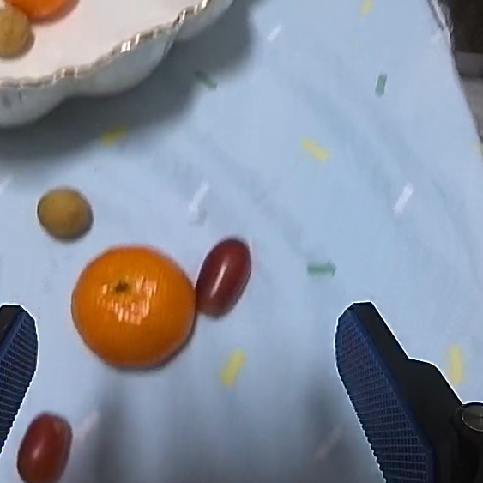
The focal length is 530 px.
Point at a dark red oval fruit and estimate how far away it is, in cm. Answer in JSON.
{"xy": [224, 276], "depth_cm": 20.4}
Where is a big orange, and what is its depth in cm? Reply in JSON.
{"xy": [133, 306], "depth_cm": 18.0}
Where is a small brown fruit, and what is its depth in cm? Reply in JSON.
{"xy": [8, 30], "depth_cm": 26.6}
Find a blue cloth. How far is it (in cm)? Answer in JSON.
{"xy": [307, 181], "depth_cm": 23.7}
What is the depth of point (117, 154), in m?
0.251
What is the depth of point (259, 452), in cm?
17.7
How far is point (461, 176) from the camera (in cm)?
22.7
